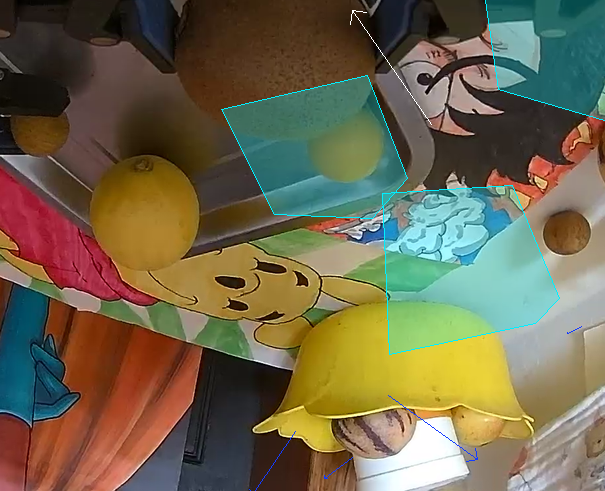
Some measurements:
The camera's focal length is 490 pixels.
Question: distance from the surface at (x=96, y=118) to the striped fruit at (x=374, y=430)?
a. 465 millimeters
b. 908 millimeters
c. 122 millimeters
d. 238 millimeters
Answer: d

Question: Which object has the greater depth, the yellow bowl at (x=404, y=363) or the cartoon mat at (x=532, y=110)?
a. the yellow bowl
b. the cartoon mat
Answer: a

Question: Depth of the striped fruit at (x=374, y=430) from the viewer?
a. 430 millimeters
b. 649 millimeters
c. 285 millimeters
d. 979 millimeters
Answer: c

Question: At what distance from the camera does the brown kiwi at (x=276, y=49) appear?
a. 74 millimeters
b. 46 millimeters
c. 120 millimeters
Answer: c

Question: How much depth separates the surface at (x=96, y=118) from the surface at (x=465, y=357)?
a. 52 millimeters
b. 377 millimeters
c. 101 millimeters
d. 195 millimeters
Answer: c

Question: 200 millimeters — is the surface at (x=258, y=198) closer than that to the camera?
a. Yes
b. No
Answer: b

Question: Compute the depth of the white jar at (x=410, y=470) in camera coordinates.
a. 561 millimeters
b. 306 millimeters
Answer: b

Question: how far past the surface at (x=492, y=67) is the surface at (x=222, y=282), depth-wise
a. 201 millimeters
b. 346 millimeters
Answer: a

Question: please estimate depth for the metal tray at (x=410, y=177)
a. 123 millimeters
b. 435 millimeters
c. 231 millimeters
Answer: c

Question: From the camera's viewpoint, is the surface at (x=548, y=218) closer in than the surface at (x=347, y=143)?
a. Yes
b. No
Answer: b

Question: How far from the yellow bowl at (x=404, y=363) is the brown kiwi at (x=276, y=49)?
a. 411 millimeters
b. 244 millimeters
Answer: b

